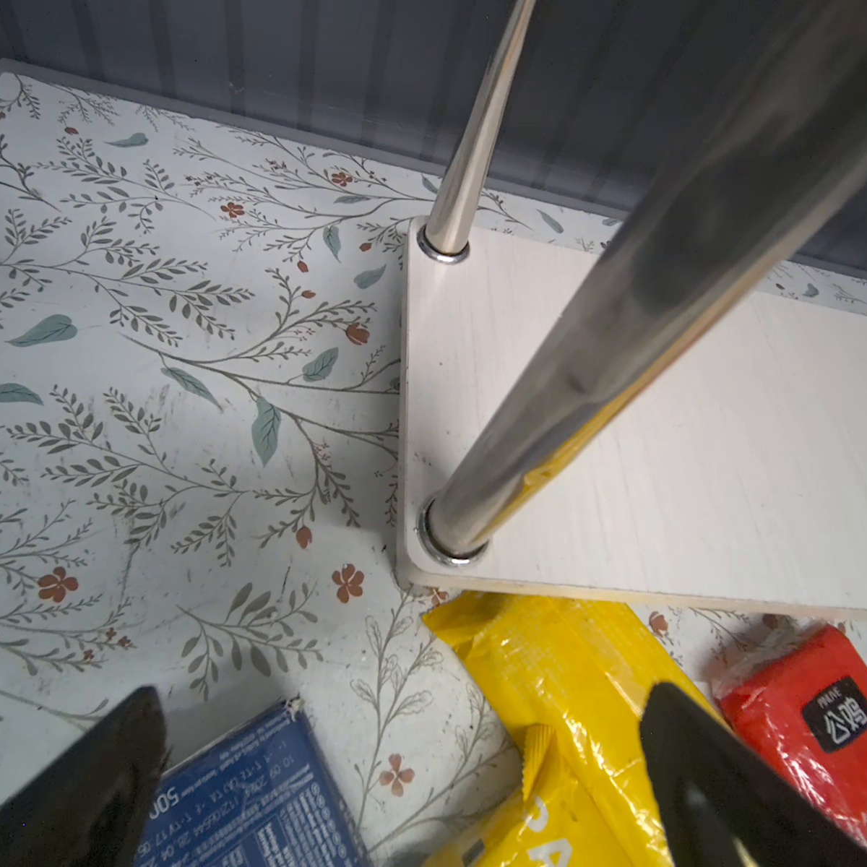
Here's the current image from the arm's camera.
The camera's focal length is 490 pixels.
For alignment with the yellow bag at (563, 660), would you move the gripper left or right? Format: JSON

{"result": "right"}

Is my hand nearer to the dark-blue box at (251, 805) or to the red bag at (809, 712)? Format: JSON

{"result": "dark-blue box"}

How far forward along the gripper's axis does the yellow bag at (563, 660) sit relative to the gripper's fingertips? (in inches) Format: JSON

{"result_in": 3.6}

